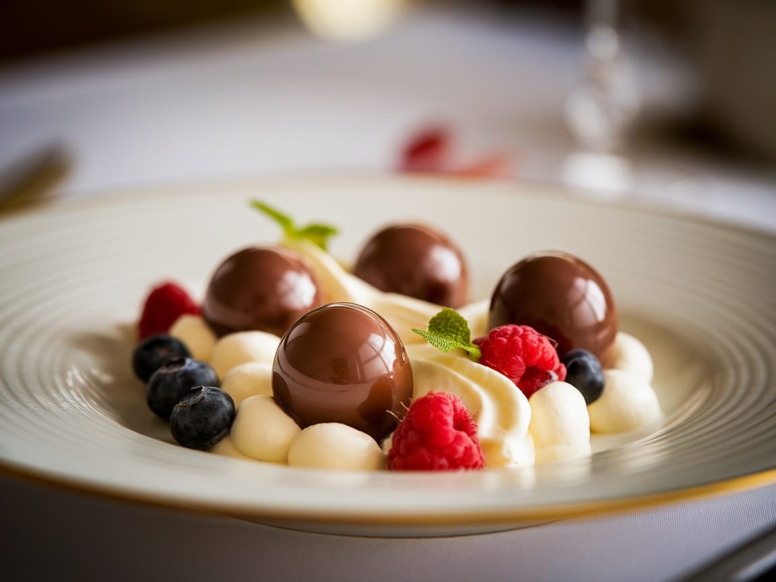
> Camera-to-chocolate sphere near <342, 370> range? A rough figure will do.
27 cm
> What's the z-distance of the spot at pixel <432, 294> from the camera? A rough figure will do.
33 cm
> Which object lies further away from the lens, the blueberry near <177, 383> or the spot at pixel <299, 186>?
The spot at pixel <299, 186>
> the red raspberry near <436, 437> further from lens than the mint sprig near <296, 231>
No
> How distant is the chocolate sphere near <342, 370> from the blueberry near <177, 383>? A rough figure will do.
4 cm
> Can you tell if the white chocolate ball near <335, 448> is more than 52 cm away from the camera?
No
